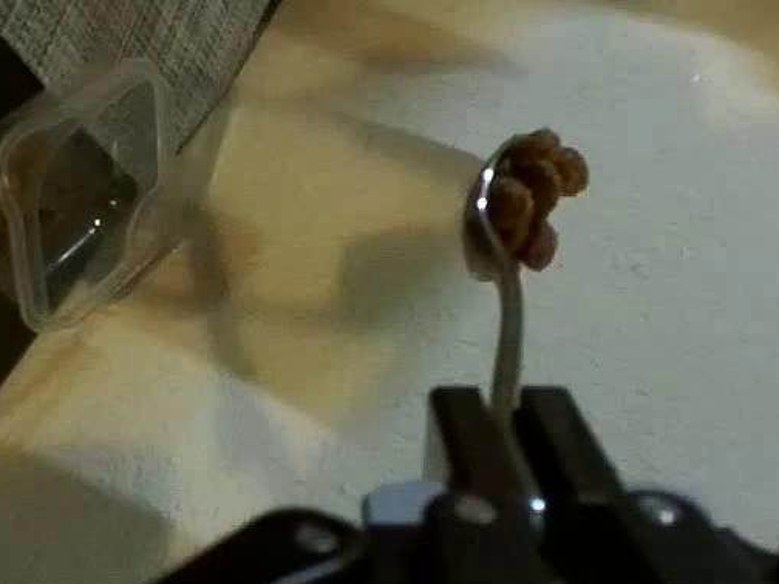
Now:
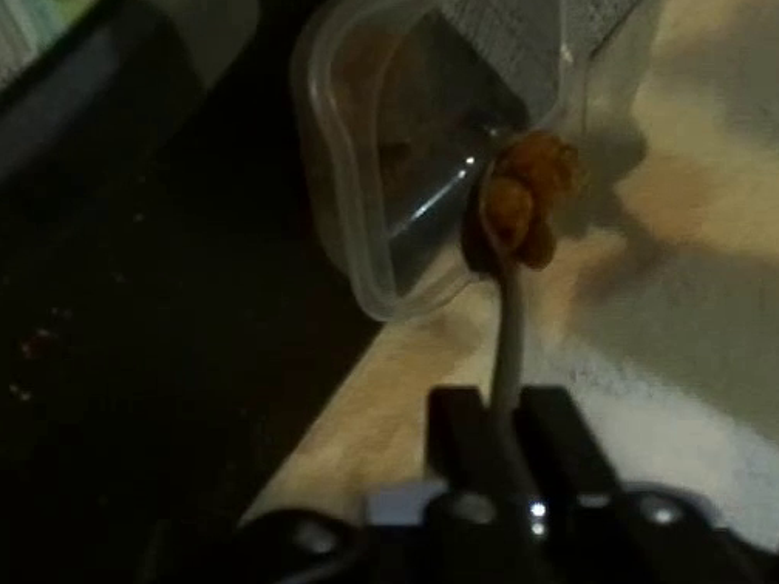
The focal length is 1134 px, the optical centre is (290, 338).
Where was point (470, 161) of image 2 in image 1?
[97, 222]
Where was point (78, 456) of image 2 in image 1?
out of view
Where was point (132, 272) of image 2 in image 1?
out of view
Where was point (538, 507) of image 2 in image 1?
on the gripper
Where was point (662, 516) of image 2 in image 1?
on the gripper
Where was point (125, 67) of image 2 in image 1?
out of view
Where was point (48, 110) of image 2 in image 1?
out of view
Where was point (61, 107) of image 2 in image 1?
out of view
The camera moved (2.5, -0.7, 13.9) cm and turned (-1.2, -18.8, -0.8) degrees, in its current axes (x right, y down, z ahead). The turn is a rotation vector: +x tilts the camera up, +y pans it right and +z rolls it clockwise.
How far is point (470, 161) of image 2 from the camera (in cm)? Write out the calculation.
Same point in image 1: (97, 222)
Lens distortion: small
With the camera's turn undone = (97, 222) rotated by (1.2, 18.8, 0.8) degrees = (474, 198)
Parallax in y = 198 - 161 = 37 px
Pixels from centre = 198 - 338 = -140 px
Depth = (focal length * move down - pixels from centre * move ahead) / parallax = (1134 * (-0.7) - (-140) * 13.9) / 37 = (-793.8 - (-1946)) / 37 = 1152.2 / 37 = 31.1 cm
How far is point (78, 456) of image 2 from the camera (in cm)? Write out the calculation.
Same point in image 1: out of view, so can't triangulate
Depth by eye ≈ 26.3 cm
